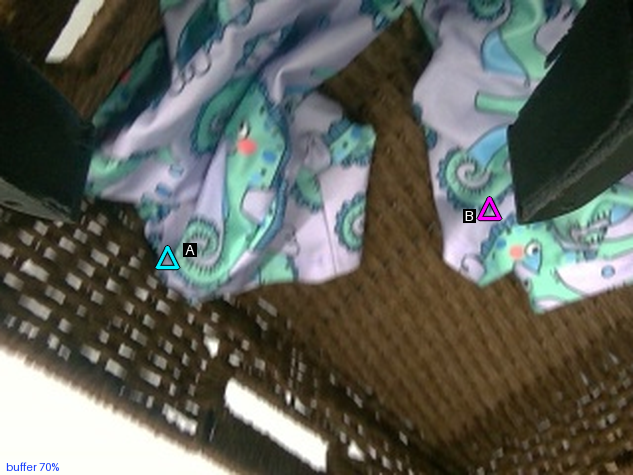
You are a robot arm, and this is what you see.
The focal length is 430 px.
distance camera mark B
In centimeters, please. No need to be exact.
23 cm
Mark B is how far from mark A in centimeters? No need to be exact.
18 cm
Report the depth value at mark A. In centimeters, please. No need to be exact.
24 cm
